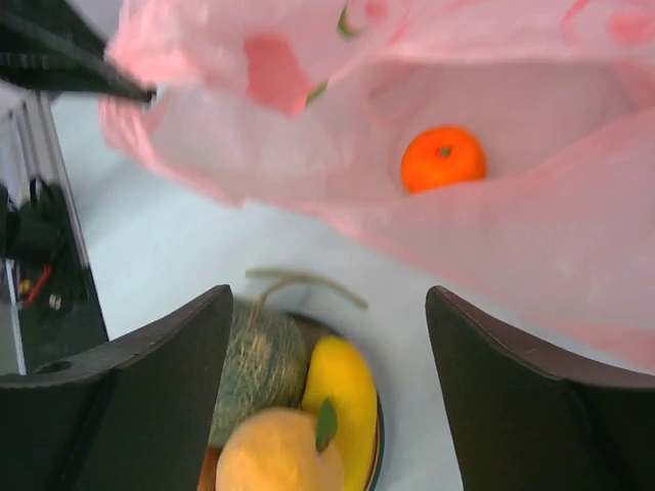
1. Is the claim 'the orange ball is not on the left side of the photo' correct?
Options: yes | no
yes
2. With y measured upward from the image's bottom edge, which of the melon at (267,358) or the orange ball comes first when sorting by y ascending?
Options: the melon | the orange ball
the melon
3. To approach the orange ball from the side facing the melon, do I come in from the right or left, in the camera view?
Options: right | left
left
